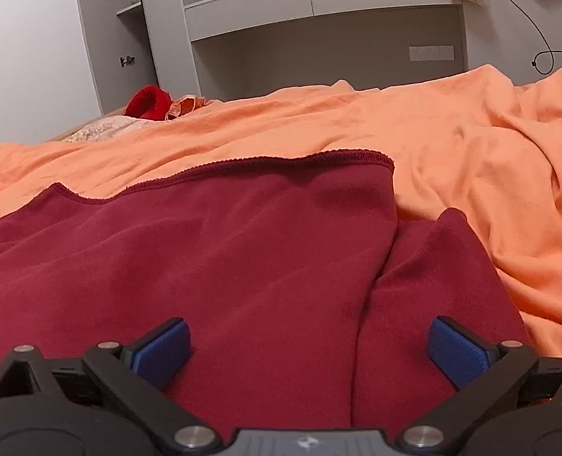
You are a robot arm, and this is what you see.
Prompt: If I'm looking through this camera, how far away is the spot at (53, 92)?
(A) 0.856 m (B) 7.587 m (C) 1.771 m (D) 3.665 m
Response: C

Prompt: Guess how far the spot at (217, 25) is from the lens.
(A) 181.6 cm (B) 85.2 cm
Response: A

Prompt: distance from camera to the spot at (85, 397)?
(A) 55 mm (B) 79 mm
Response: B

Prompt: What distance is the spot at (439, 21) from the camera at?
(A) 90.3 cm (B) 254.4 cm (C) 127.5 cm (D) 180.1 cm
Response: D

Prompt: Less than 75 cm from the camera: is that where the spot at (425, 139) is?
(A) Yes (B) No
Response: A

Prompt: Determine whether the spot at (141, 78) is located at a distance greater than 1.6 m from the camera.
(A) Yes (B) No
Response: A

